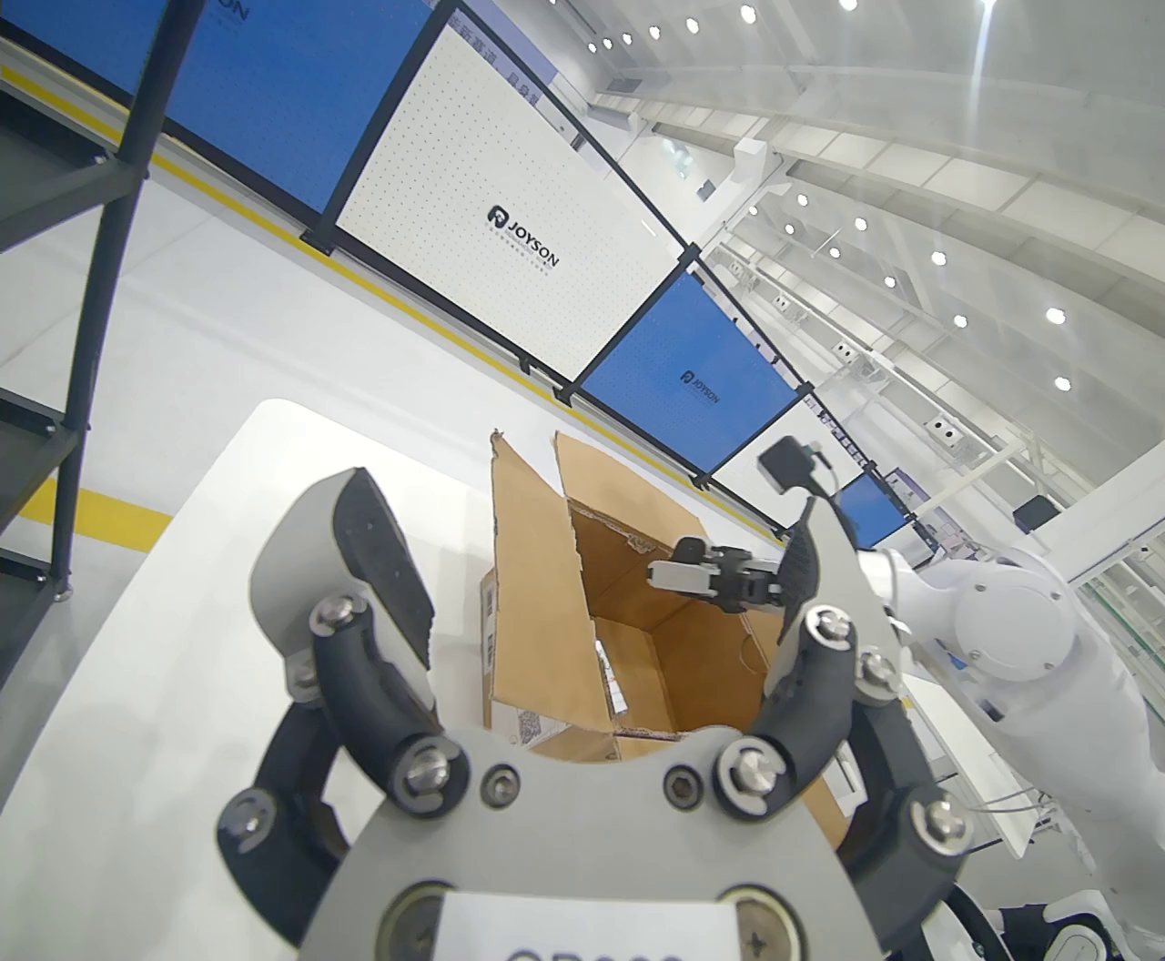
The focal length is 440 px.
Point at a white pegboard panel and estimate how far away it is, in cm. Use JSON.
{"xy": [436, 154], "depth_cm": 184.5}
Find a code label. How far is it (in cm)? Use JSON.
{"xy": [527, 727], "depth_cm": 37.6}
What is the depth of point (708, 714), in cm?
55.9
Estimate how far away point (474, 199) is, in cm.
199.1
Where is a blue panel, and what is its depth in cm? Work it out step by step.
Position in the image: (728, 419)
Edge pixels: (645, 436), (743, 334)
Size in the image = √((743 - 645)² + (436 - 334)²) = 141 px
Actual size ≈ 91.4 cm
Depth = focal length · actual size / size in the image = 440 · 91.4 / 141 = 285.2 cm
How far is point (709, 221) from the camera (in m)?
7.120
